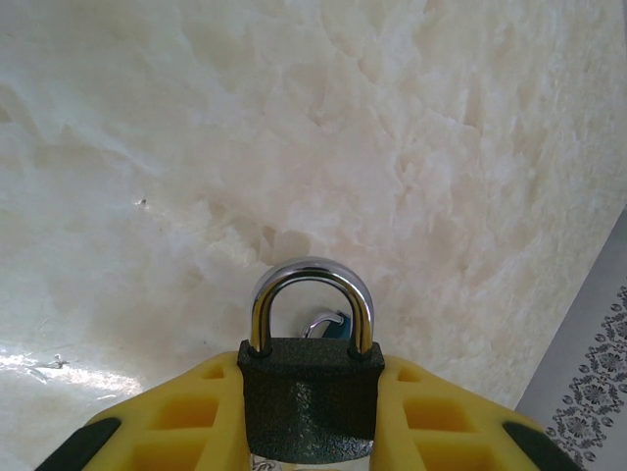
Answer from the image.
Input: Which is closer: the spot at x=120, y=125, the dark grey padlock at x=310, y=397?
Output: The dark grey padlock at x=310, y=397.
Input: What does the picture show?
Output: A yellow gripper holds a dark padlock with a shiny metal shackle above a cream, marble-patterned surface.
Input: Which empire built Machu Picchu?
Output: The Inca Empire built Machu Picchu.
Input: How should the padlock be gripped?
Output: Grip it firmly by the flat sides of its body, keeping the shackle clear.
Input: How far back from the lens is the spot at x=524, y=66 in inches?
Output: 13.1 inches.
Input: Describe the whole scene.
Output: Two yellow gripper fingers with dark pads hold a dark padlock at the bottom of the view. Behind it is a glossy cream surface with a marble pattern, and a small teal object with a curved metal part is partly hidden by the padlock. A grey and white area with a dark floral design is at the right edge.
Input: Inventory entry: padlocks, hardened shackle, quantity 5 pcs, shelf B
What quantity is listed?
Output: The listed quantity is 5 pcs.
